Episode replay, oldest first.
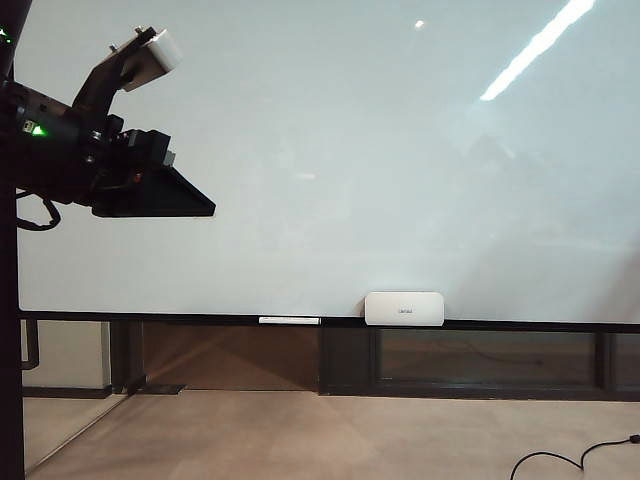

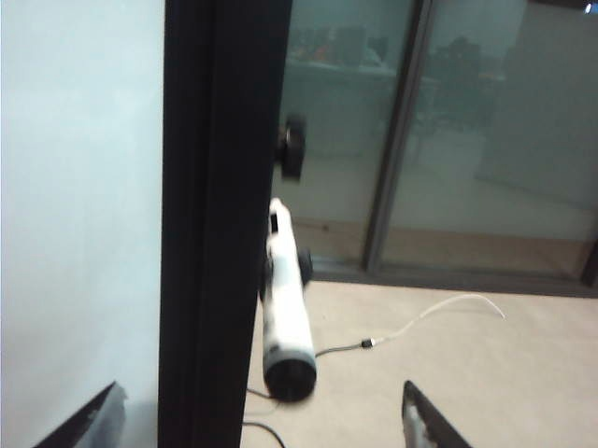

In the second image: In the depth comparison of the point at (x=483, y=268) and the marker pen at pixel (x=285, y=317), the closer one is the marker pen at pixel (x=285, y=317).
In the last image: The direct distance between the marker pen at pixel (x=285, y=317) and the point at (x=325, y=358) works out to 1.35 m.
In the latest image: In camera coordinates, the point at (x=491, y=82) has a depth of 1.53 m.
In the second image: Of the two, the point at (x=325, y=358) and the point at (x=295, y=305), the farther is the point at (x=325, y=358).
